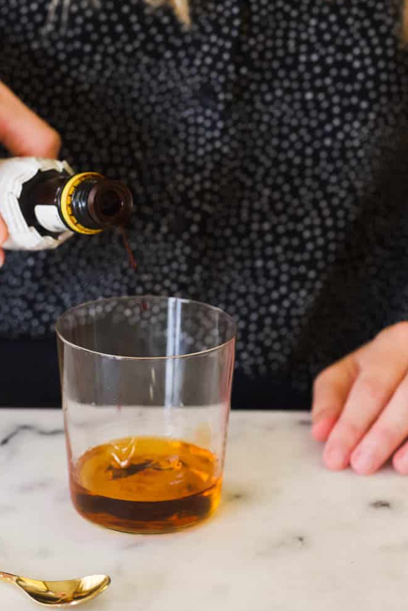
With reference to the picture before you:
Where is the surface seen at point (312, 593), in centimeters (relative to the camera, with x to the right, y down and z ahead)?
(5, 14, 57)

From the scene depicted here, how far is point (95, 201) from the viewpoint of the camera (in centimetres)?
60

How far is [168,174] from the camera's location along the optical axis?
3.16ft

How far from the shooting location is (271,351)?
973mm

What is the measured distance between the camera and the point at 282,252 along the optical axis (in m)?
0.99

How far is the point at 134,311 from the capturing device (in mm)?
678

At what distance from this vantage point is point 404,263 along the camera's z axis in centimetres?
106

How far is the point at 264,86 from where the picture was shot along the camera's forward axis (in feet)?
3.14

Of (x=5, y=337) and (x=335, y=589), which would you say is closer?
(x=335, y=589)

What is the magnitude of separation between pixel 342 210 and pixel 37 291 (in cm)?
28

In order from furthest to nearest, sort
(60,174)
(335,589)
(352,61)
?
1. (352,61)
2. (60,174)
3. (335,589)

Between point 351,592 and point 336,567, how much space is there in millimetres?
24

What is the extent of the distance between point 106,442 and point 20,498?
0.06 meters

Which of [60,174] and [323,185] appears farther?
[323,185]

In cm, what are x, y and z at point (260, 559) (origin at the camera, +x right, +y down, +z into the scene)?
(3, 13, 60)

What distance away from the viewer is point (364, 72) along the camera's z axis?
0.96 metres

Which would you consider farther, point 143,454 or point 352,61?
point 352,61

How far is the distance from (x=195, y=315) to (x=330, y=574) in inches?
7.0

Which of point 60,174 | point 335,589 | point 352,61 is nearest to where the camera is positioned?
point 335,589

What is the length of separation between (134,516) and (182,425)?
60 mm

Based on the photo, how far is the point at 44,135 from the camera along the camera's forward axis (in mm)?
773

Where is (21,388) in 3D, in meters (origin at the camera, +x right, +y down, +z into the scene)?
(-0.17, 0.08, 1.01)

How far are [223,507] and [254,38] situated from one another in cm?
46
